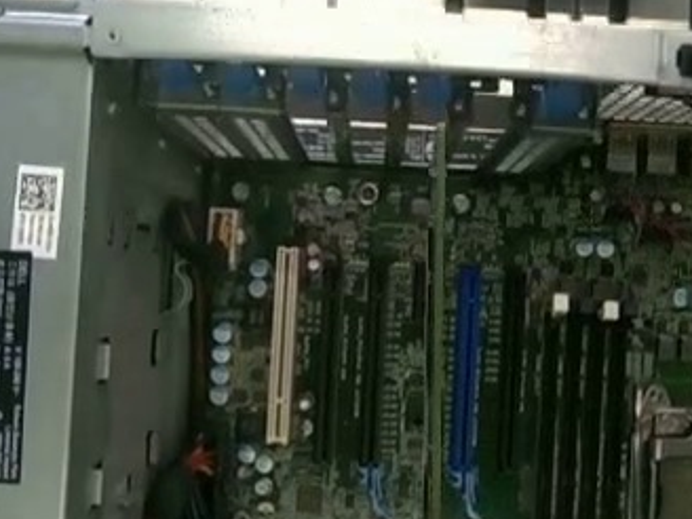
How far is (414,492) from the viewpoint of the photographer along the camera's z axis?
37.2 cm

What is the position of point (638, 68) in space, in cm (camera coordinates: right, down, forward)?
(8.2, -5.3, 22.8)

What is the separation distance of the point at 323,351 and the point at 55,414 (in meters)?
0.154

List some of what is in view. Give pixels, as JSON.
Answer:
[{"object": "ram", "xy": [444, 325]}]

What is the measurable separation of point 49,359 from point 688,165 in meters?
0.270

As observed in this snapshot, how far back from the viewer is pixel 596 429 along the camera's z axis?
0.369 metres

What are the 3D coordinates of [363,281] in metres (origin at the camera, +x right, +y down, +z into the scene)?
(0.009, 0.010, 0.377)

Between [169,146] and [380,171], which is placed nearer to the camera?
[169,146]

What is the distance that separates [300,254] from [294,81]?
0.395 feet

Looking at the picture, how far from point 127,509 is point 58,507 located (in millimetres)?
63

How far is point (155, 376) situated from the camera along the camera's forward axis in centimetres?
32.3

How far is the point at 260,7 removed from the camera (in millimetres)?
231

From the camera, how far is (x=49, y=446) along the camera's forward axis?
9.17 inches

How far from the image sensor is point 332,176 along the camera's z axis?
38.1cm

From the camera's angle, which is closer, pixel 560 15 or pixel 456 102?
pixel 456 102

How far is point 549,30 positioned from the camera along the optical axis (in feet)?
0.749

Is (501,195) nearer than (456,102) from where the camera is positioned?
No

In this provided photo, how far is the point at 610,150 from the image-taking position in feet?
1.181
